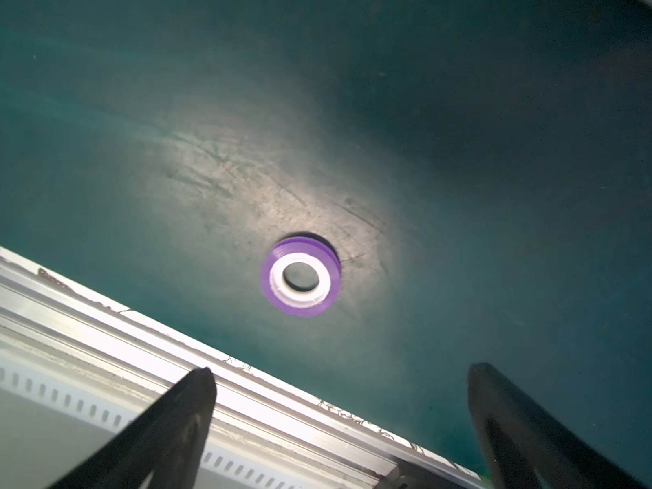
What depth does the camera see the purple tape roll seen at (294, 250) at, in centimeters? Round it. 17 centimeters
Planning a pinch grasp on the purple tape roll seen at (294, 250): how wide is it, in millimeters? 52 millimeters
